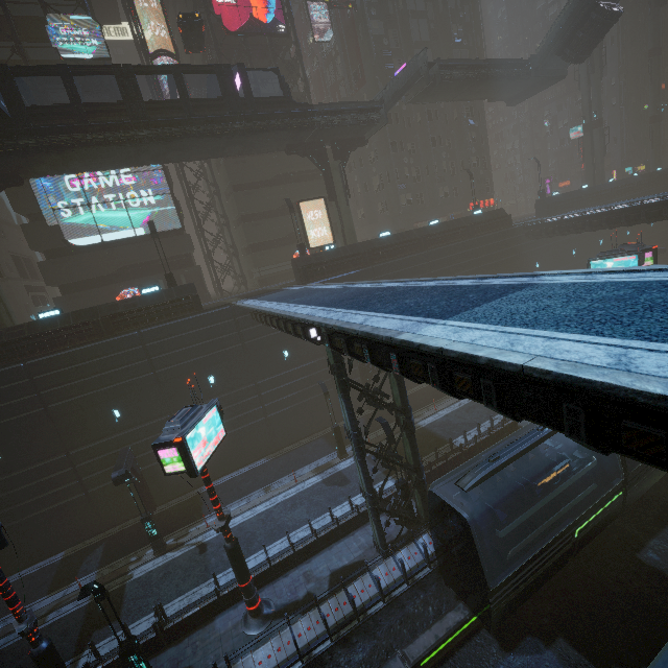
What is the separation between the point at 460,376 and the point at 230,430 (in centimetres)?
2199

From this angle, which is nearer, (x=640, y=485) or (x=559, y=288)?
(x=559, y=288)

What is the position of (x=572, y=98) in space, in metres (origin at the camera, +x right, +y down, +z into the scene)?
(43.62, -43.05, 61.09)

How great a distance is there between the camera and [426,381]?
7707 mm

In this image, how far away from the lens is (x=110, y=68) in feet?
64.8

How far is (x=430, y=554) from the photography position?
14.6 m

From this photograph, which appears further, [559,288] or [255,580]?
[255,580]

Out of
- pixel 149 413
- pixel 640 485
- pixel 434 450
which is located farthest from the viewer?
pixel 149 413

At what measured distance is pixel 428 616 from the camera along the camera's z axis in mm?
13367

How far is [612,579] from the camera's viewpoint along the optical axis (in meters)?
13.3

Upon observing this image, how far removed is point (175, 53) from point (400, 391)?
3544 cm

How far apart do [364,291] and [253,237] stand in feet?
81.3

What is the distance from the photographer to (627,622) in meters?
11.9

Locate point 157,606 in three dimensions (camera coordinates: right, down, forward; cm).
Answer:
(-764, 1179, 1442)

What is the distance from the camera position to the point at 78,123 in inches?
751

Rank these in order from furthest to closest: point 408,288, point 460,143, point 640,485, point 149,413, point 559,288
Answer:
point 460,143
point 149,413
point 640,485
point 408,288
point 559,288

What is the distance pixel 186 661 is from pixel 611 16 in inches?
2077

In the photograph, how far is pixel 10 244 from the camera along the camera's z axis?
3284 centimetres

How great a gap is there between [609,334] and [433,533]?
12.1m

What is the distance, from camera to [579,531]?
13.0 metres

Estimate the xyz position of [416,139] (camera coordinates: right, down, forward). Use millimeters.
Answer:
(10341, -24260, 41625)

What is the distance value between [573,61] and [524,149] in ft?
148

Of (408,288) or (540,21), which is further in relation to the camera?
(540,21)
